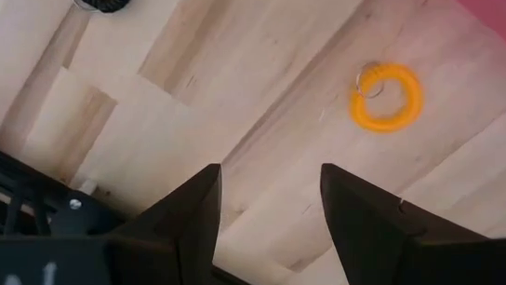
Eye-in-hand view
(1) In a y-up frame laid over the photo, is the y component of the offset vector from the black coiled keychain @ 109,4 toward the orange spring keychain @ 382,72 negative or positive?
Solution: negative
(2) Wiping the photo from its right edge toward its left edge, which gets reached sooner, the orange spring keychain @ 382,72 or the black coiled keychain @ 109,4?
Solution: the orange spring keychain
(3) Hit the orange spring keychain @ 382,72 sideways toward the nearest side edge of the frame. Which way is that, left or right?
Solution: right
